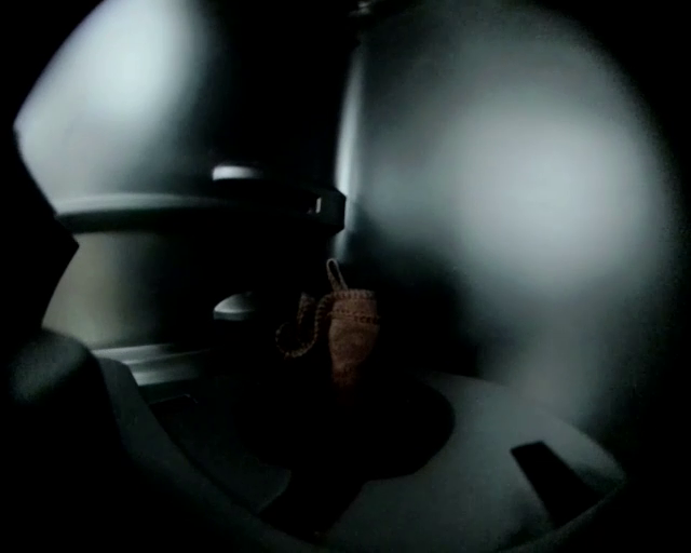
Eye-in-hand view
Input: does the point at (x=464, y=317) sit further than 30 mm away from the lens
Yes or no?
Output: yes
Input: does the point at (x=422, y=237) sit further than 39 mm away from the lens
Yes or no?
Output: yes
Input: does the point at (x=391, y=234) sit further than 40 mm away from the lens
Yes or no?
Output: yes
